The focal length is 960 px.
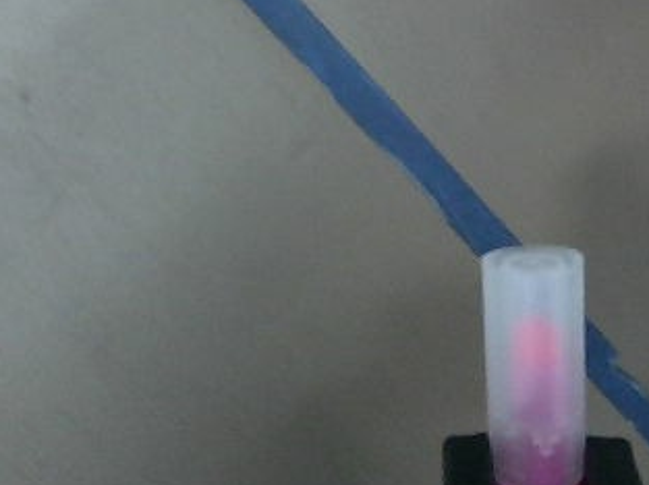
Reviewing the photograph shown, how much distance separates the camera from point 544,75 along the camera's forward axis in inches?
8.68

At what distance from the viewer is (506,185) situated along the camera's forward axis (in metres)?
0.229

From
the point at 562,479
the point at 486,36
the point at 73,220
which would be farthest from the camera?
the point at 73,220

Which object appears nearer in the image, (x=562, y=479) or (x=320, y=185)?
(x=562, y=479)

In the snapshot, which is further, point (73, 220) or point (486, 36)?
point (73, 220)

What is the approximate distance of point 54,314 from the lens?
0.822 feet

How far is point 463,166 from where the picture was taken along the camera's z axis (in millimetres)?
229

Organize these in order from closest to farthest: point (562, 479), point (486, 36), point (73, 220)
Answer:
1. point (562, 479)
2. point (486, 36)
3. point (73, 220)

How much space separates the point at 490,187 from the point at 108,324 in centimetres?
10.0

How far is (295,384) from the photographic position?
0.250m

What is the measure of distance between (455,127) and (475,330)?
52mm

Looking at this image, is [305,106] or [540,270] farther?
[305,106]

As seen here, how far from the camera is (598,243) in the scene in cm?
23.1

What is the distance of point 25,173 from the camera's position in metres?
0.241

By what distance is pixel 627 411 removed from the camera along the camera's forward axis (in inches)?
9.60

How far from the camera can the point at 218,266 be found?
0.243 meters

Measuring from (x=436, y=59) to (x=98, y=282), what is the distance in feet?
0.325

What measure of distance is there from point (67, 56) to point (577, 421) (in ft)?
0.485

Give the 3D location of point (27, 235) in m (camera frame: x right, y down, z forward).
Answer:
(-0.071, -0.002, 0.245)

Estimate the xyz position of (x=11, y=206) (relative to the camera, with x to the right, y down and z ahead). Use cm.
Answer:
(-7.4, -0.9, 24.3)

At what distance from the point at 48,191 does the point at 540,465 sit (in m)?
0.146

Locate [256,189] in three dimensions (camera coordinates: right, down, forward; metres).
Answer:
(-0.016, -0.013, 0.236)

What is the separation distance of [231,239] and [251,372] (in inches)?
1.37
